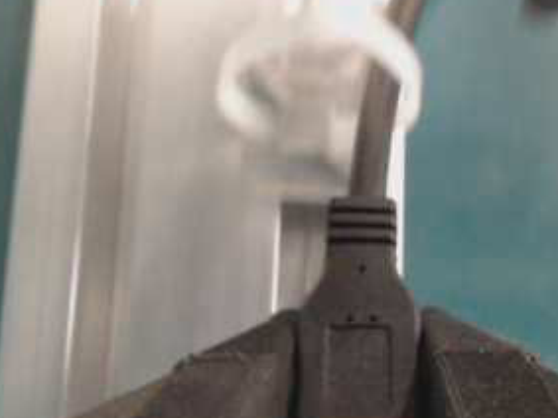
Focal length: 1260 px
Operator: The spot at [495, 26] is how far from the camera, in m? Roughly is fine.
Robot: Somewhere near 0.23 m.
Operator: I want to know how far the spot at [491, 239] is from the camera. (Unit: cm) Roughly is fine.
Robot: Approximately 22 cm.
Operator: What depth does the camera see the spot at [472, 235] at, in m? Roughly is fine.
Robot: About 0.22 m from the camera.
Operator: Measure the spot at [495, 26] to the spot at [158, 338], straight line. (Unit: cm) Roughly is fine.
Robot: I'd say 9 cm.
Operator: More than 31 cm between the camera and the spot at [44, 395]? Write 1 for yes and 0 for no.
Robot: 0
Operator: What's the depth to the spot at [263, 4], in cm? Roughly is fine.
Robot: The depth is 22 cm.
